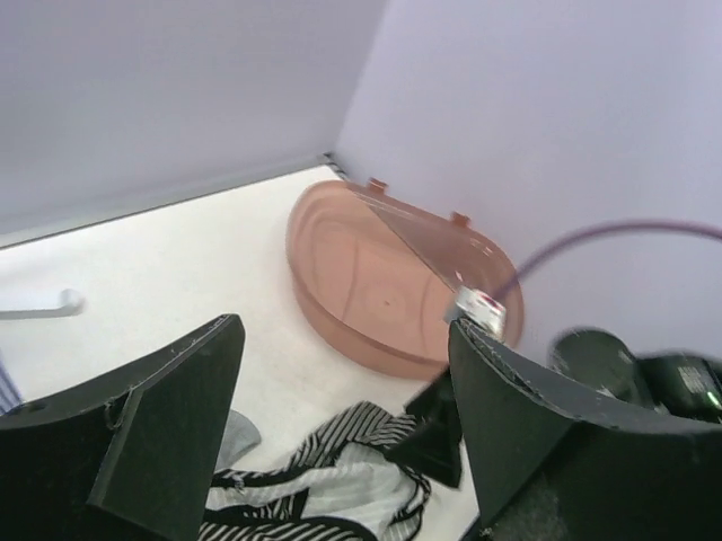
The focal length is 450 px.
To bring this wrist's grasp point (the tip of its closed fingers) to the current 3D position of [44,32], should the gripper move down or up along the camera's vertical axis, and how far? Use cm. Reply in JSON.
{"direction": "up", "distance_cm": 29.9}

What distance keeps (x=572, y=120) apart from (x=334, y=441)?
0.602 metres

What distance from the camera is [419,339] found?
78.5 cm

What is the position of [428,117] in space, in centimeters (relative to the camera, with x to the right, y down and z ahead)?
(13.7, -31.1, 87.0)

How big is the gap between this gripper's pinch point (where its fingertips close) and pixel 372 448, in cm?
45.5

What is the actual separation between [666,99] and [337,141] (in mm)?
663

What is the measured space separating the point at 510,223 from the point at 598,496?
821 millimetres

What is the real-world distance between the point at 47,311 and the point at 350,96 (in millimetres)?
704

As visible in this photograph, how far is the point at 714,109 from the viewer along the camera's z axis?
572mm

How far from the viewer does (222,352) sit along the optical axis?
13.0 centimetres

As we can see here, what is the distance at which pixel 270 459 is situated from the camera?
57.5cm

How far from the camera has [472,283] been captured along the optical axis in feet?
2.924

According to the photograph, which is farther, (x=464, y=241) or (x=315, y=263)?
(x=464, y=241)

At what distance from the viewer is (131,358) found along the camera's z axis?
0.594 meters

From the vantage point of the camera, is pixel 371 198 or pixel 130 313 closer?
pixel 130 313

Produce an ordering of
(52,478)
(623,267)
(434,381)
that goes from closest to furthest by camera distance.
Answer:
(52,478)
(434,381)
(623,267)

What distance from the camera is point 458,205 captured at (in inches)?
35.07

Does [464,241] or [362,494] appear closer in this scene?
[362,494]

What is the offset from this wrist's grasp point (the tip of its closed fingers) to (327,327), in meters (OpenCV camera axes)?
(-0.040, 0.058, 0.500)

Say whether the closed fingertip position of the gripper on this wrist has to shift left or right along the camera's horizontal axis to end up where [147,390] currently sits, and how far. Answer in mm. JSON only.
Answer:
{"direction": "left", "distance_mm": 36}

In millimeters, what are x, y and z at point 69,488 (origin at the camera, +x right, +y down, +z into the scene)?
(-42, 31, 63)

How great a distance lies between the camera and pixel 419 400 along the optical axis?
497mm

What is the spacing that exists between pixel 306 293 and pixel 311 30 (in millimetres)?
468

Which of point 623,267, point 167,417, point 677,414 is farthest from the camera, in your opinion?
point 623,267

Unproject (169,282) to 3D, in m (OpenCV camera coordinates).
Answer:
(-0.295, 0.010, 0.689)

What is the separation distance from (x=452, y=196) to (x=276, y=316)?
43.0cm

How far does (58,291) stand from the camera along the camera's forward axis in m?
0.599
